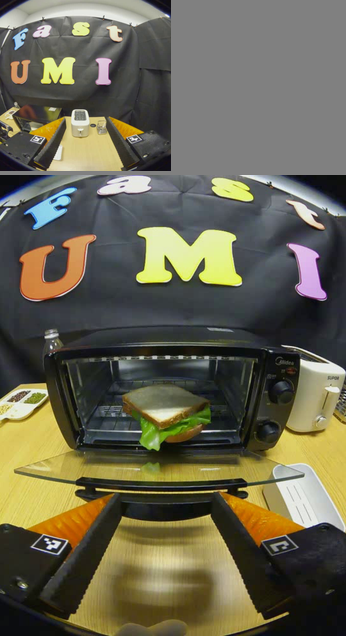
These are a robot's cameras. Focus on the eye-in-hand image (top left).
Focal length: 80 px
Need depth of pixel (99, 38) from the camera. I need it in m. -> 0.723 meters.
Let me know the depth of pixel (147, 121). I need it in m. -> 0.572 meters.
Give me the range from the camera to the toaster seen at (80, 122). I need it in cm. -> 46.0 centimeters.
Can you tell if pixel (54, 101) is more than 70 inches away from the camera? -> No.
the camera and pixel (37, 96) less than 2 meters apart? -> Yes.
